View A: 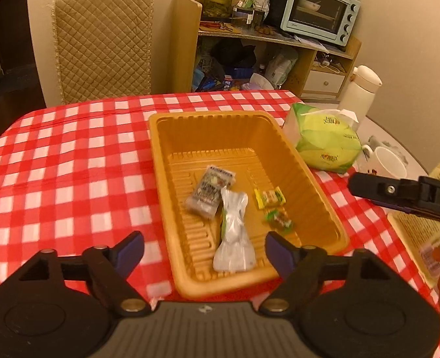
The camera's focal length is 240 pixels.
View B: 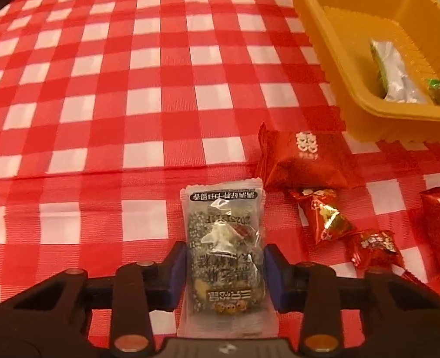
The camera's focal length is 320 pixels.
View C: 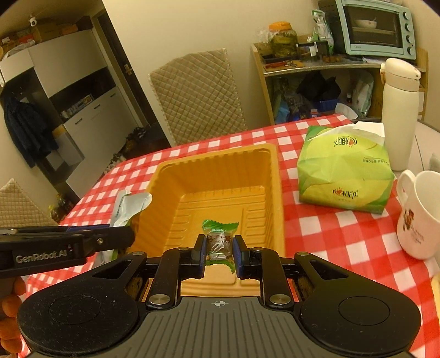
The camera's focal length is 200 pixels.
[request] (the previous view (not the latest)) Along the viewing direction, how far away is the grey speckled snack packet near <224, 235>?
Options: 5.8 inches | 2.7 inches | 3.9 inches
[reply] 5.8 inches
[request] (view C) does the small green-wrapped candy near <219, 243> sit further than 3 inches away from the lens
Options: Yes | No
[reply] Yes
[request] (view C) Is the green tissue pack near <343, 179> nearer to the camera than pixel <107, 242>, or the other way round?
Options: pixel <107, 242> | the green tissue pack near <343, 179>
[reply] pixel <107, 242>
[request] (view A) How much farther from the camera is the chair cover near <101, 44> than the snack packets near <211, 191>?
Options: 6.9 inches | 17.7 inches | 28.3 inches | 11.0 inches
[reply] 17.7 inches
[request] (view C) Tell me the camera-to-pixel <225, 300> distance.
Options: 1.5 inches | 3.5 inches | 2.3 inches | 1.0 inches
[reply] 2.3 inches
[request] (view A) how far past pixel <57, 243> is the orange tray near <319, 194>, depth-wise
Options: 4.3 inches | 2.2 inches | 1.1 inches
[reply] 2.2 inches
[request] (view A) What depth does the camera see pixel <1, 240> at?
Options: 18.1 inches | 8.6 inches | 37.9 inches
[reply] 8.6 inches
